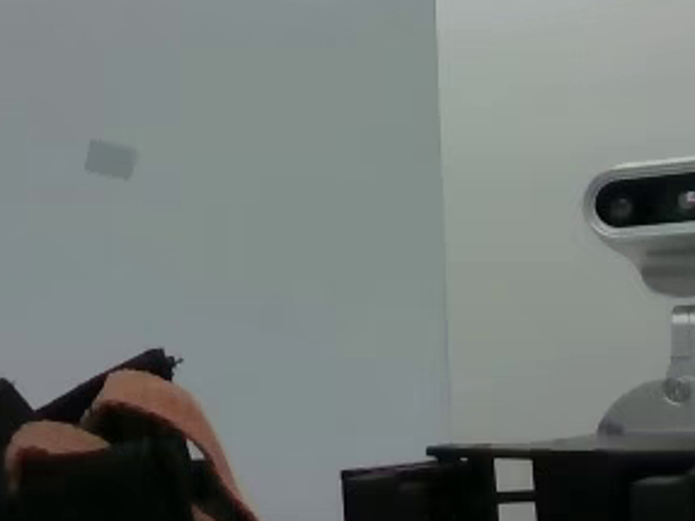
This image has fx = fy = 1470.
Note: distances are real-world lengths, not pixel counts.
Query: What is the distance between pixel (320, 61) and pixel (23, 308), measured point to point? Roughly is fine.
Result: Roughly 23 cm.
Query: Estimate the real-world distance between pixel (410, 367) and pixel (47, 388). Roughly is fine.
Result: Roughly 21 cm.
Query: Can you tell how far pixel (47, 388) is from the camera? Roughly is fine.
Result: Roughly 85 cm.
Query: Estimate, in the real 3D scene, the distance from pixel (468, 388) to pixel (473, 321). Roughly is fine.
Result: Roughly 8 cm.
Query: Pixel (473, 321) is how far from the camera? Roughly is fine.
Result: Roughly 176 cm.
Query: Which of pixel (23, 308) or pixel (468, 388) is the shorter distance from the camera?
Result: Pixel (23, 308).
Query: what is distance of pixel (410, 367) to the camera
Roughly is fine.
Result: Roughly 84 cm.
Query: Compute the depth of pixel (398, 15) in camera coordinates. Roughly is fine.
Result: Roughly 83 cm.
